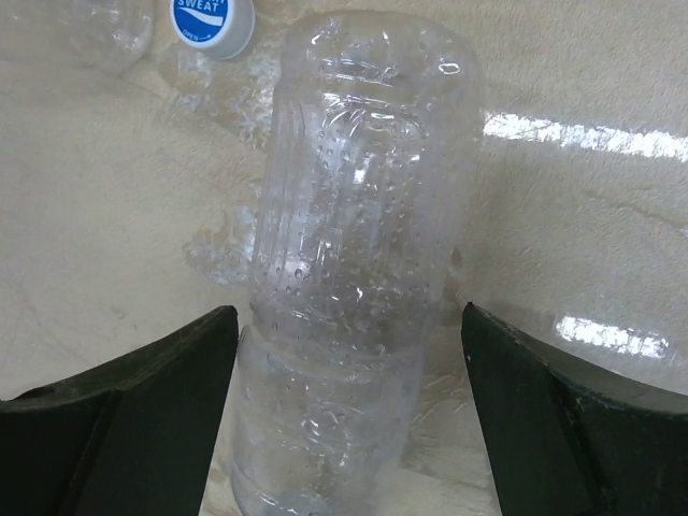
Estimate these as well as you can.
<question>With a dark bar growing down from the image's top, would the cap at 216,27 stay uncovered longer than the bottle at 378,120?</question>
<answer>no</answer>
<question>If someone said the cap at 216,27 is to the right of the bottle at 378,120 in this photo, would they be right?</question>
<answer>no</answer>
<question>If an object at the centre and the cap at 216,27 were listed from left to right, would the cap at 216,27 be listed after or before the centre object?</question>
<answer>before</answer>
<question>If detections are sorted by top-left-origin y in descending order, which comes first, the bottle at 378,120 or the cap at 216,27?</question>
<answer>the bottle</answer>
